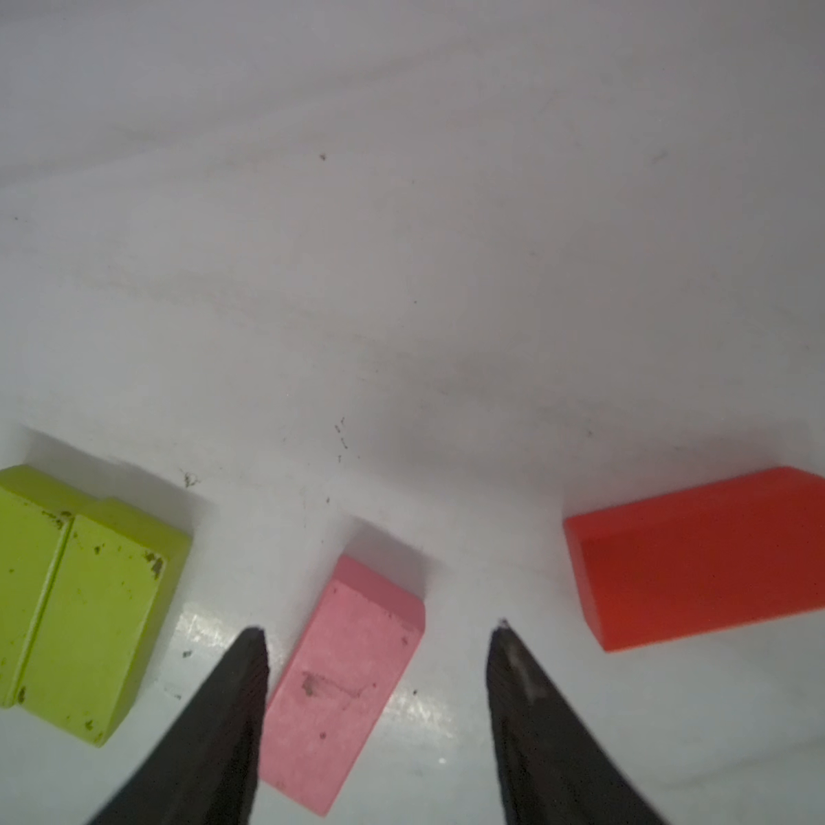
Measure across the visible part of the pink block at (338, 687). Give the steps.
Actual size ≈ 2.9 cm
Opposite edges: (288, 662), (383, 710)
Apparent size = √((383 - 288)² + (710 - 662)²) = 106 px
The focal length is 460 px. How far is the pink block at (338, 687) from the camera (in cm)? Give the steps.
Depth = focal length × actual size / apparent size = 460 × 2.9 / 106 = 12.6 cm
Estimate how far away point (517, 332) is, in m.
0.129
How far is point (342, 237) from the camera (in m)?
0.132
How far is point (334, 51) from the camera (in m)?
0.129
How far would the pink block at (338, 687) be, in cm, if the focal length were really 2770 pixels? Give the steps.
Depth = focal length × actual size / apparent size = 2770 × 2.9 / 106 = 75.8 cm
